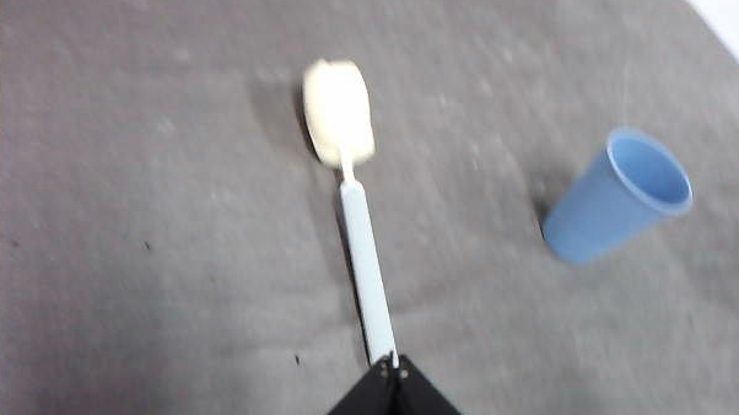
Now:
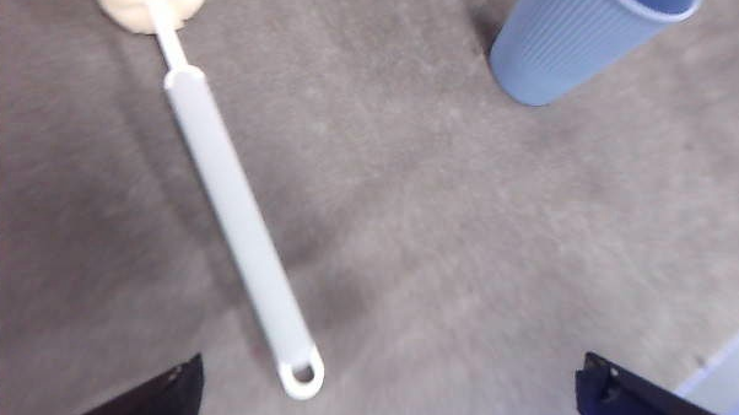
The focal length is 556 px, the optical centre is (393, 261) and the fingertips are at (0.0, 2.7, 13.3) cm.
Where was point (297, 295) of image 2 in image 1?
[390, 330]
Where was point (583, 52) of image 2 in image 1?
[608, 225]
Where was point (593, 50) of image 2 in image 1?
[615, 225]
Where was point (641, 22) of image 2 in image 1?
[649, 212]
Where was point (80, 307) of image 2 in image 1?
[261, 299]
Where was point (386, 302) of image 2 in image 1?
[448, 354]
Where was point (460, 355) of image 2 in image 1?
[496, 405]
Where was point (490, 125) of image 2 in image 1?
[537, 266]
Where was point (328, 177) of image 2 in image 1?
[422, 268]
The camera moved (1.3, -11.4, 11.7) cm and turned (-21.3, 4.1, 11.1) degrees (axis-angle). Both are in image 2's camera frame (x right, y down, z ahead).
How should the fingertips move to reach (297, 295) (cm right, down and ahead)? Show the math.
Same point in image 1: (390, 330)
Lens distortion: small
With the camera's turn undone = (390, 330) rotated by (21.3, -4.1, -11.1) degrees = (343, 124)
Shift in y = 124 - 295 = -171 px
Pixels from centre = 124 - 261 = -137 px
Depth = (focal length · move down - pixels from centre · move ahead) / shift = (556 · (-11.4) - (-137) · 11.7) / (-171) = (-6338.4 - (-1602.9)) / (-171) = -4735.5 / (-171) = 27.7 cm
Right of the camera = (x - centre x) · depth / focal length = (297 - 393) · 27.7 / 556 = -4.8 cm
Down from the camera = (y - centre y) · depth / focal length = (295 - 261) · 27.7 / 556 = 1.7 cm
Offset = (right, down, depth) - fingertips = (-4.8, 1.7, 27.7) - (0.0, 2.7, 13.3) = (-4.8, -1.0, 14.4) cm
Between the fingers? no
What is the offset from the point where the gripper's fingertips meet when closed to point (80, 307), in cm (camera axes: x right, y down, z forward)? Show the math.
Same point in image 1: (261, 299)
Lens distortion: small
With the camera's turn undone = (261, 299) rotated by (21.3, -4.1, -11.1) degrees = (202, 118)
Shift in y = 118 - 307 = -189 px
Pixels from centre = 118 - 261 = -143 px
Depth = (focal length · move down - pixels from centre · move ahead) / shift = (556 · (-11.4) - (-143) · 11.7) / (-189) = (-6338.4 - (-1673.1)) / (-189) = -4665.3 / (-189) = 24.7 cm
Right of the camera = (x - centre x) · depth / focal length = (80 - 393) · 24.7 / 556 = -13.9 cm
Down from the camera = (y - centre y) · depth / focal length = (307 - 261) · 24.7 / 556 = 2.0 cm
Offset = (right, down, depth) - fingertips = (-13.9, 2.0, 24.7) - (0.0, 2.7, 13.3) = (-13.9, -0.7, 11.4) cm
Between the fingers? no
